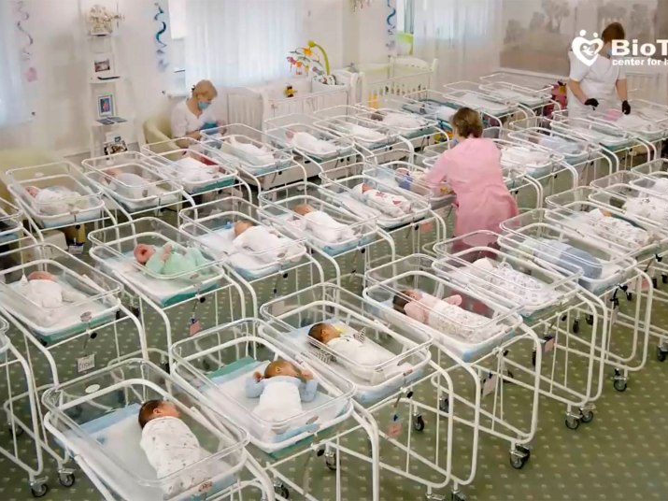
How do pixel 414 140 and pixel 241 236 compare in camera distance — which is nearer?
pixel 241 236

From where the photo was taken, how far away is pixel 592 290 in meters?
4.02

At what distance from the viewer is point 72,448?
282cm

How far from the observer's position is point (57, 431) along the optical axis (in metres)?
2.92

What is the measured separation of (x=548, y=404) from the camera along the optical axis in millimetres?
4278

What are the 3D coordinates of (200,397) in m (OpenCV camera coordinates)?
(-0.46, 0.51, 3.06)

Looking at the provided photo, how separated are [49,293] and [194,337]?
82cm

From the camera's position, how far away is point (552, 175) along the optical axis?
18.8 ft

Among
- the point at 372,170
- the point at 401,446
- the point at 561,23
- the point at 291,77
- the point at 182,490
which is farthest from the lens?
the point at 561,23

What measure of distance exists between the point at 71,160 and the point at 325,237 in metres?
2.89

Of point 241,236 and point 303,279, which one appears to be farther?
point 303,279

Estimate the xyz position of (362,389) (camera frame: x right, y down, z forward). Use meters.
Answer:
(0.10, 0.50, 3.14)

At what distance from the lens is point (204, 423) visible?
2919 mm

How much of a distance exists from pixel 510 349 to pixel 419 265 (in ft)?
3.09

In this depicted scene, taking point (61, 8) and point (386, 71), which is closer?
point (61, 8)

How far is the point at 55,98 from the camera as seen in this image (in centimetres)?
642

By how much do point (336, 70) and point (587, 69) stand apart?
2317 millimetres

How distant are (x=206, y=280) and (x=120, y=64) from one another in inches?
128

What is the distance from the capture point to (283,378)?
304 cm

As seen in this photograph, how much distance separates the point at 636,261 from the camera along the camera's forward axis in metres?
4.30

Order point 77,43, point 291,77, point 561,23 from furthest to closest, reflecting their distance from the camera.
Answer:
point 561,23, point 291,77, point 77,43

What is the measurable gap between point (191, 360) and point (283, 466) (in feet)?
2.51

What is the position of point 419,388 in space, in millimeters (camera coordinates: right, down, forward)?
(429, 688, 4373)
